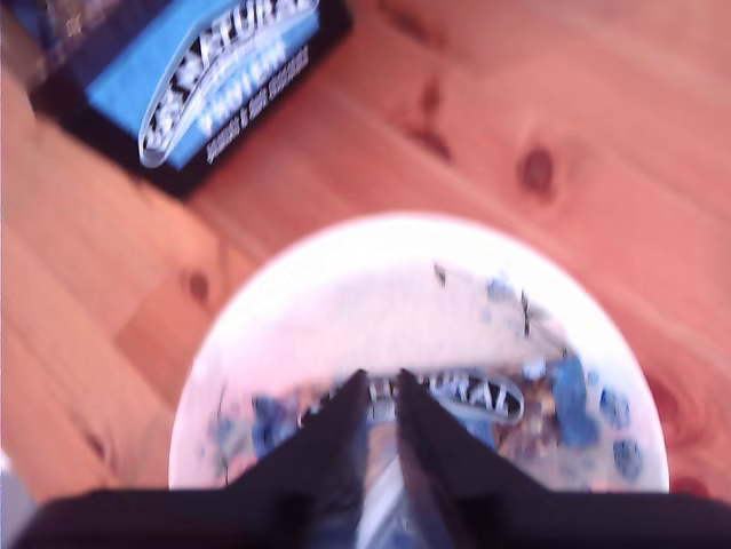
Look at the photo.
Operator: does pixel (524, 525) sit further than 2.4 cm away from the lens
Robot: yep
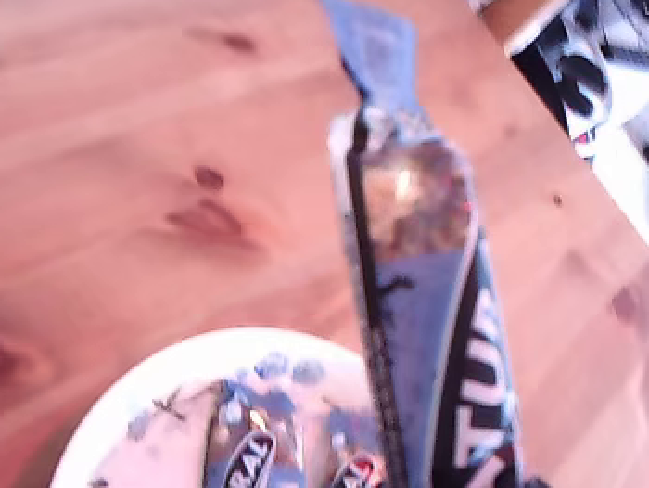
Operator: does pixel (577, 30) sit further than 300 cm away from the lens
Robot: nope
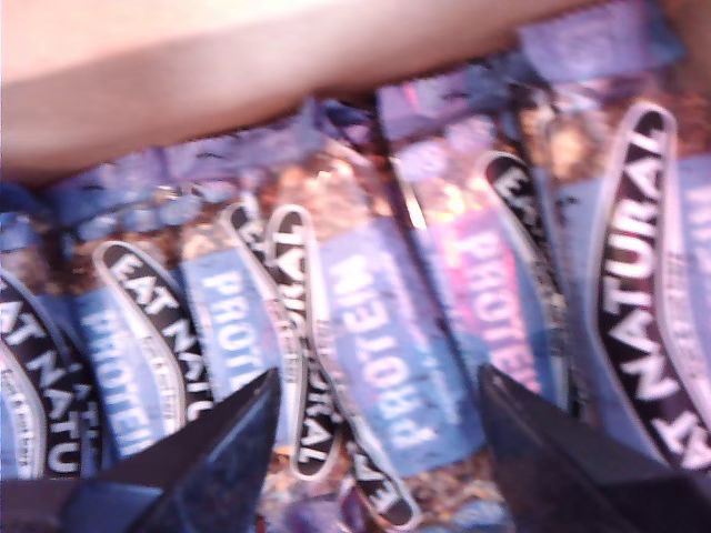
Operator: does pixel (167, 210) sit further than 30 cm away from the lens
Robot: nope
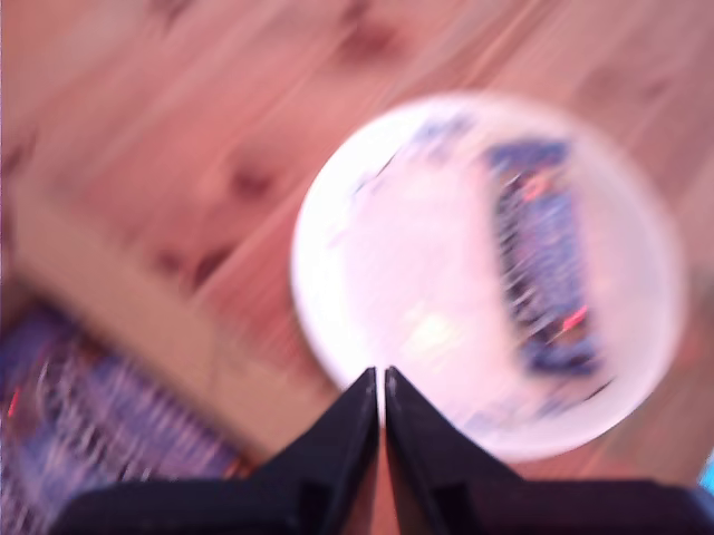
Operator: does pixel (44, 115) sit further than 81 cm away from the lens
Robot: nope
